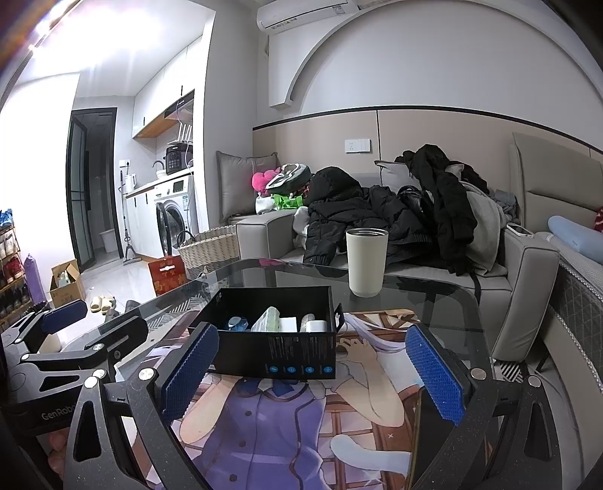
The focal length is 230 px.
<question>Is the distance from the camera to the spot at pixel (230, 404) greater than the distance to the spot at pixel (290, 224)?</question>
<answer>no</answer>
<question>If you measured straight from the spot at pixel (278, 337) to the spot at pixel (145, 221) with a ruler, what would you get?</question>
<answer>A straight line from the spot at pixel (278, 337) to the spot at pixel (145, 221) would be 2655 millimetres long.</answer>
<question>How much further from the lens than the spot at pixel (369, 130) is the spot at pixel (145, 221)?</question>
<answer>The depth of the spot at pixel (145, 221) exceeds that of the spot at pixel (369, 130) by 755 millimetres.</answer>
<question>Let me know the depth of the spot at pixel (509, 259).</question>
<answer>Looking through the camera, the spot at pixel (509, 259) is about 667 millimetres away.</answer>
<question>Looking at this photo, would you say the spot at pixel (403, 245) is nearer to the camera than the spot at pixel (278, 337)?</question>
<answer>no</answer>
